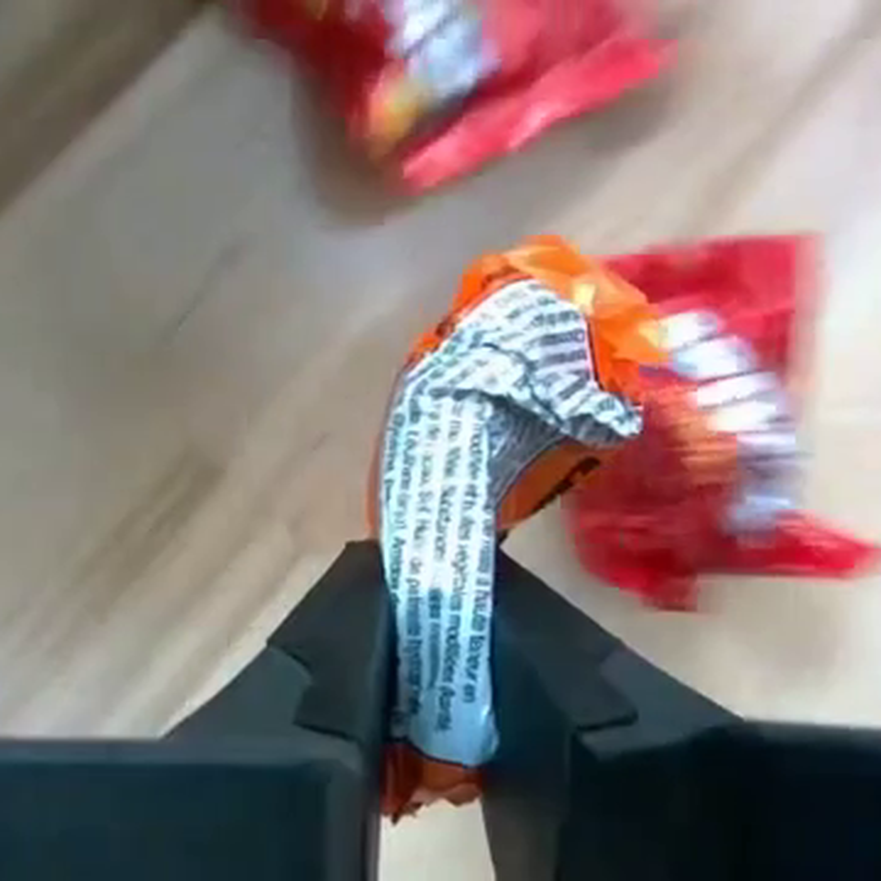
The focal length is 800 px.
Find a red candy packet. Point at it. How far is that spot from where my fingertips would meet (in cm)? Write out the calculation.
Where the fingertips would meet: at (423, 586), depth ≈ 11.0 cm
Red candy packet: at (683, 512), depth ≈ 13.9 cm
Ahead = object depth - fingertip depth = 13.9 - 11.0 = 2.9 cm
Right of the fingertips ≈ 4.8 cm
Down from the fingertips ≈ -0.8 cm
Total distance = sqrt(ahead^2 + right^2 + down^2) = sqrt(2.9^2 + 4.8^2 + (-0.8)^2) = 5.7 cm
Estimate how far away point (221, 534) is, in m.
0.142
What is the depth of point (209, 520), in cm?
14.2
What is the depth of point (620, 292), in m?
0.099
